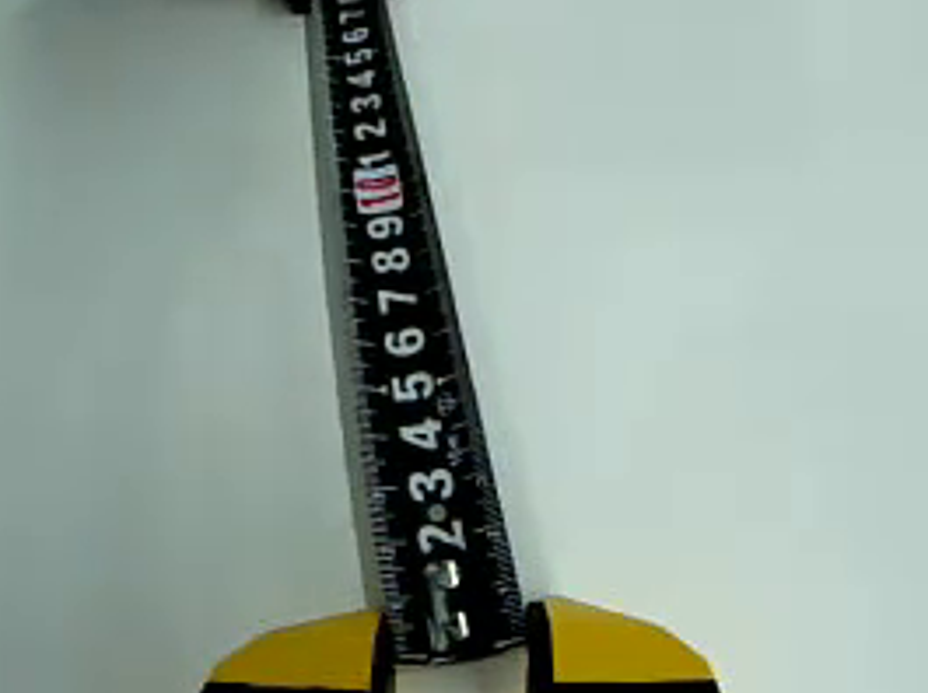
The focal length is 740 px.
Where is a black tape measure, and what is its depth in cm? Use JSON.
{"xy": [449, 596], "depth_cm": 11.5}
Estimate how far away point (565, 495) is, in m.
0.137
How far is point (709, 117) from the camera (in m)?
0.186
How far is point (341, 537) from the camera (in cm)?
13.5
